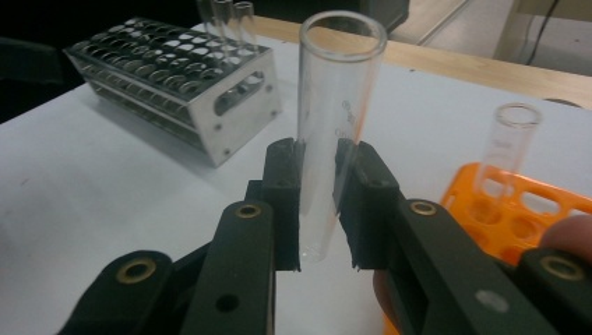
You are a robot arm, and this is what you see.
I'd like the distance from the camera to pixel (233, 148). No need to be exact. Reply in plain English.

Its depth is about 297 mm.

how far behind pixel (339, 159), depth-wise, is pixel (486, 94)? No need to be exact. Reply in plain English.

It's 233 mm deeper.

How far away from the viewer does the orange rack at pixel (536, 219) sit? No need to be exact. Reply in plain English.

Somewhere near 160 mm.

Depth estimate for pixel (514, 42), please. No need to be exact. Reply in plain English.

That's 1300 mm.

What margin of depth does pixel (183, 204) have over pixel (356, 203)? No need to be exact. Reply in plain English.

It's 178 mm deeper.

